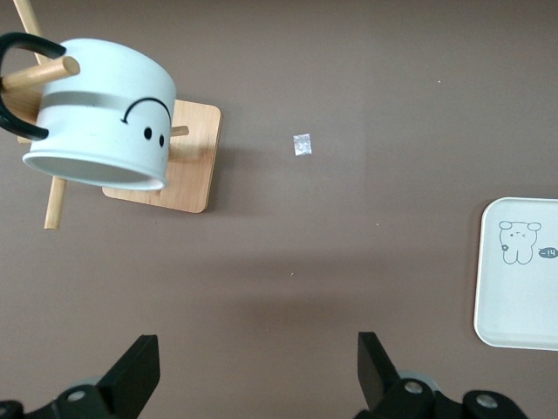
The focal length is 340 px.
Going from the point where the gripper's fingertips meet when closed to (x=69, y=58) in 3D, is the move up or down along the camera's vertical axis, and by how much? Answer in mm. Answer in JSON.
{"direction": "up", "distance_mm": 142}

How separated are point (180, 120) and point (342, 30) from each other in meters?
0.269

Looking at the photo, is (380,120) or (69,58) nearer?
(69,58)

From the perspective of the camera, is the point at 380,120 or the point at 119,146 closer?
the point at 119,146

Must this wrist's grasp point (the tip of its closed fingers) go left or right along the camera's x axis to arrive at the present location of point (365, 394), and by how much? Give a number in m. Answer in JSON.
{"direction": "right", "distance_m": 0.045}

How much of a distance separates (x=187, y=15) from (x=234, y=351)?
0.510 m

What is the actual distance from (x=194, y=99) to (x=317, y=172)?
0.213 meters

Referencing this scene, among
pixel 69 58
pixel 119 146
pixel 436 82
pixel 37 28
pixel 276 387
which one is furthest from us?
pixel 276 387

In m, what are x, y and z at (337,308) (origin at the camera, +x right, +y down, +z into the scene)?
(0.084, 0.143, 0.508)

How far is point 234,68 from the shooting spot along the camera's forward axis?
497 mm

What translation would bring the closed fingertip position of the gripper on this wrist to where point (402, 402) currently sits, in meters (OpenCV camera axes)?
(0.045, -0.007, -0.067)

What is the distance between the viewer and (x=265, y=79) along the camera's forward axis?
495 millimetres

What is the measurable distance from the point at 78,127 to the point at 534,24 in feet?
1.933

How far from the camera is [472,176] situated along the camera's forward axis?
48.8 centimetres

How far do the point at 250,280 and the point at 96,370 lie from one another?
0.289m

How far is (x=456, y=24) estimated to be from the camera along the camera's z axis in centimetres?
47.8

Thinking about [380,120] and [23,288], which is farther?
[23,288]

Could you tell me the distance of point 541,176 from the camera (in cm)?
48.3

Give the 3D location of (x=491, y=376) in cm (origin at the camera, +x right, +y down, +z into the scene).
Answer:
(31.4, 24.4, 50.1)

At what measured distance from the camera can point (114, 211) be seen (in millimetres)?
517

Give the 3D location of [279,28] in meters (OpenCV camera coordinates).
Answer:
(-0.003, -0.270, 0.491)

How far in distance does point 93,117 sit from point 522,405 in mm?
657

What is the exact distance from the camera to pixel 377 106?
0.489 meters

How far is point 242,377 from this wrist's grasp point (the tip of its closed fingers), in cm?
40.7

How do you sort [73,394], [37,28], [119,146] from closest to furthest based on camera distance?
[73,394]
[119,146]
[37,28]

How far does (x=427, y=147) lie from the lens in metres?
0.489

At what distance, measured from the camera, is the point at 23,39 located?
7.85 inches
